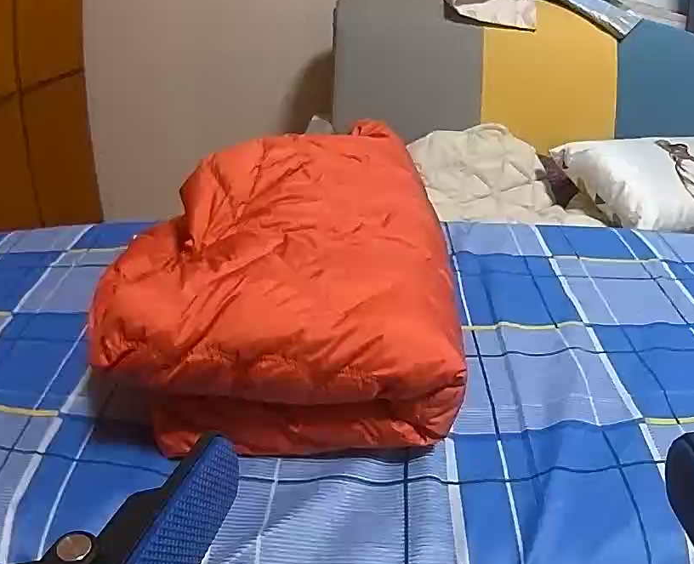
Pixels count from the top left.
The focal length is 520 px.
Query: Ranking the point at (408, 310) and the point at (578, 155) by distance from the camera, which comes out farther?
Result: The point at (578, 155).
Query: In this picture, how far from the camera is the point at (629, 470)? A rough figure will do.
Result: Approximately 353 mm.
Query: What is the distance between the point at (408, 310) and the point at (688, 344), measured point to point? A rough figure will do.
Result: Approximately 373 mm.
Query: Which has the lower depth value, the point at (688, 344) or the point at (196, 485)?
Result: The point at (196, 485).
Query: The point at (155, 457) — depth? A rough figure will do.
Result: Approximately 389 mm.
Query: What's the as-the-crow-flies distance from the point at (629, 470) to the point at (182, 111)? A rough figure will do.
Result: Approximately 1747 mm.
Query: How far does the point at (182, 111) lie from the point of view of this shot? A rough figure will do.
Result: Approximately 1714 mm.
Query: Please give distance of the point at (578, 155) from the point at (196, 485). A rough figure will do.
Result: Approximately 1172 mm.
